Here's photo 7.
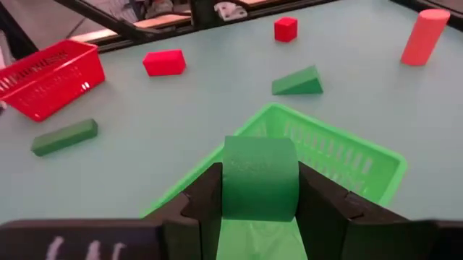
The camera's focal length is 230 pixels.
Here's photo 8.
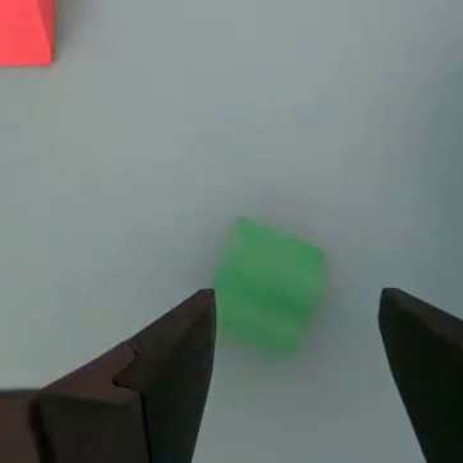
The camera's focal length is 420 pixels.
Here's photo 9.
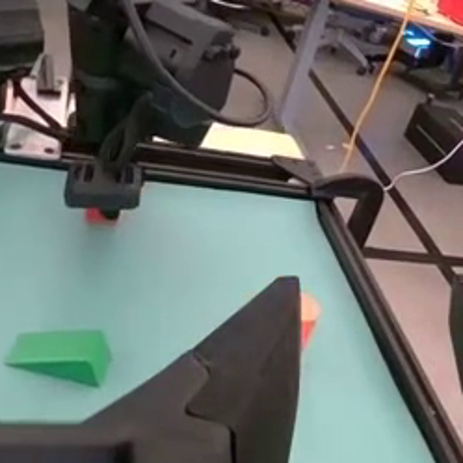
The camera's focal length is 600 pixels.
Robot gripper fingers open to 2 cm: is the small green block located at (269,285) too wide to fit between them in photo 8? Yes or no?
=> Yes
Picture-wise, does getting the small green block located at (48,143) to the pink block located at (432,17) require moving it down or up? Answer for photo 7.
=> up
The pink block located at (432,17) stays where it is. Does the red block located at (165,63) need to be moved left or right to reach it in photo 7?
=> right
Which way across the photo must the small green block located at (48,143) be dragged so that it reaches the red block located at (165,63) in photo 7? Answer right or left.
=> right
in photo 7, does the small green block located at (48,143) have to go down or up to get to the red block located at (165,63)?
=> up
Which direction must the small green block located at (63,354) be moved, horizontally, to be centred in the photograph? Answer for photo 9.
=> right
